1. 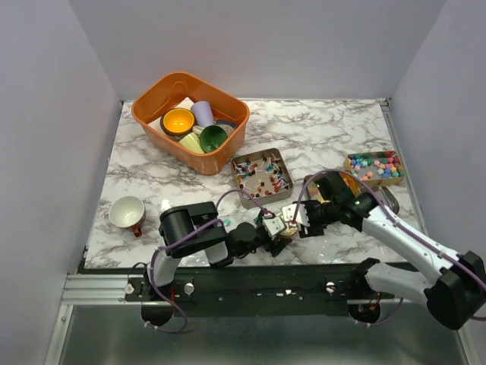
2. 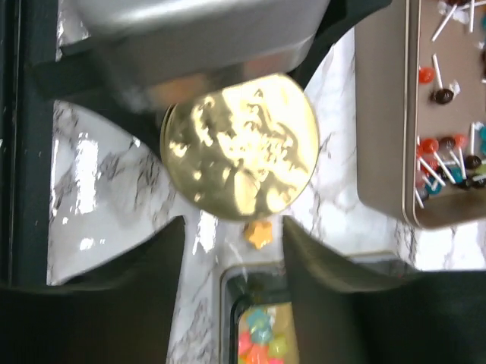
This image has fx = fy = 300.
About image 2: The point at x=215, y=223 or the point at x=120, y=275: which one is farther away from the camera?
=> the point at x=215, y=223
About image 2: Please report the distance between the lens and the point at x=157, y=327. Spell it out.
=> ten centimetres
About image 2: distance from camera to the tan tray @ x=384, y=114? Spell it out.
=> twenty-one centimetres
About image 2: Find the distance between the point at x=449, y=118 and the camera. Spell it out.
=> twenty-six centimetres
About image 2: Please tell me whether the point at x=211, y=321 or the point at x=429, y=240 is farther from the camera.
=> the point at x=429, y=240
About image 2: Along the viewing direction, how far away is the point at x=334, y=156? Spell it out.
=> twenty-four centimetres
